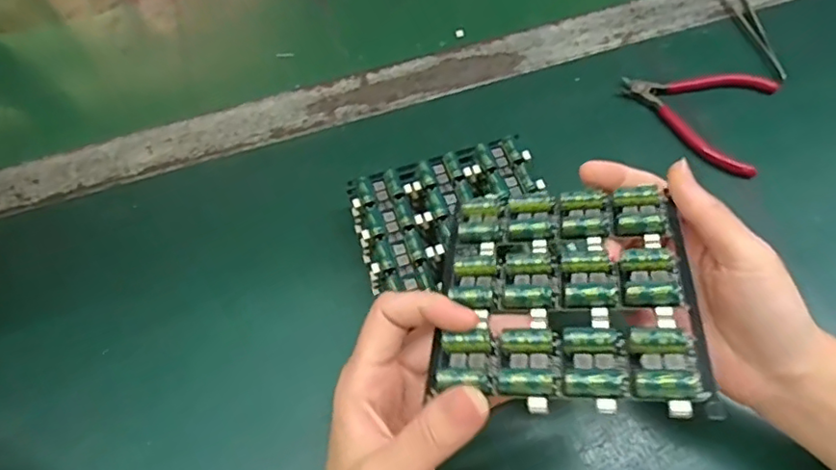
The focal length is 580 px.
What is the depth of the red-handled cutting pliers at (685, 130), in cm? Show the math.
Edges: (621, 78), (756, 174)
Real size across the line of sight ≈ 12.7 cm
Size in pixels = sqrt((756 - 621)^2 + (174 - 78)^2) = 166 px
Distance from the camera = focal length * real size / size in pixels = 580 * 12.7 / 166 = 44.4 cm
